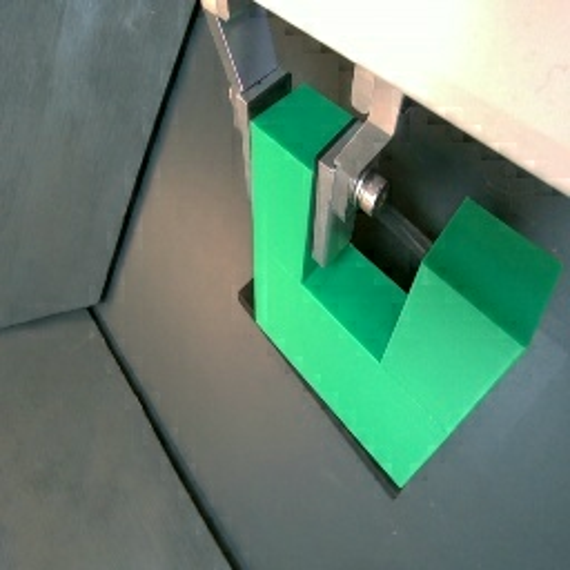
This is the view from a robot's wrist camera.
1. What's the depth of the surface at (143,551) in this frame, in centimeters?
approximately 27.0 cm
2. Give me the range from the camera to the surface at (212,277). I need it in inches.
approximately 10.7 in
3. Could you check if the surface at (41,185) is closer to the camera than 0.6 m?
yes
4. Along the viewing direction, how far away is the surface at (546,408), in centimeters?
approximately 16.6 cm
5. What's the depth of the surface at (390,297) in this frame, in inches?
approximately 5.8 in
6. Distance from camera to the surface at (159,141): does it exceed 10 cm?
yes
